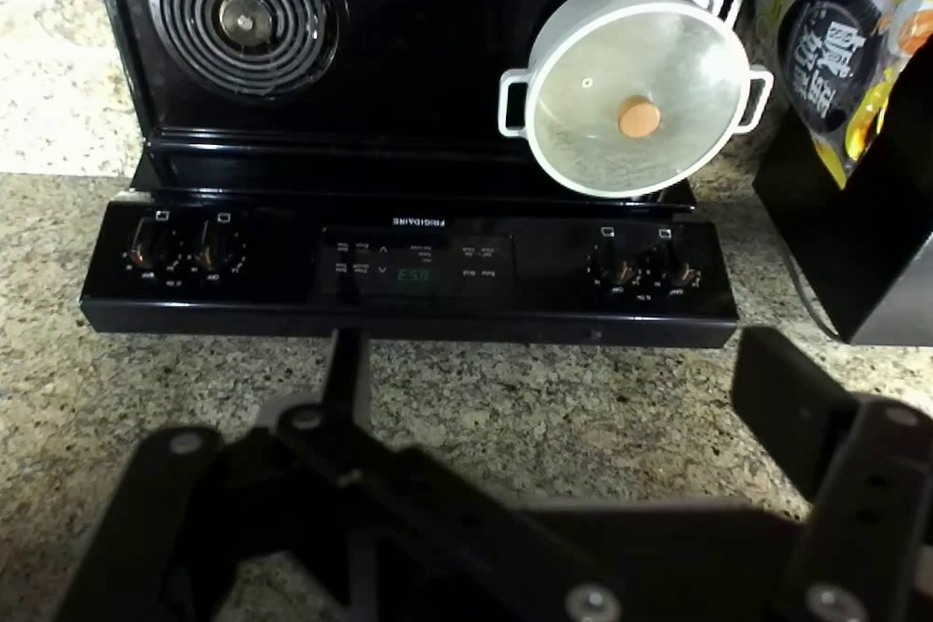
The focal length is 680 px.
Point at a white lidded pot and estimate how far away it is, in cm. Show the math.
Position in the image: (591, 139)
Endpoints: (548, 19), (706, 161)
Size in pixels = √((706 − 548)² + (161 − 19)²) = 212 px
Real size ≈ 25.2 cm
Distance from the camera = focal length × real size ÷ size in pixels = 680 × 25.2 ÷ 212 = 80.8 cm
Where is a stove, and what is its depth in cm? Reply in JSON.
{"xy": [407, 270], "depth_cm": 81.8}
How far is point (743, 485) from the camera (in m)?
0.74
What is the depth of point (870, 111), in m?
0.69
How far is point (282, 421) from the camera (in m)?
0.11
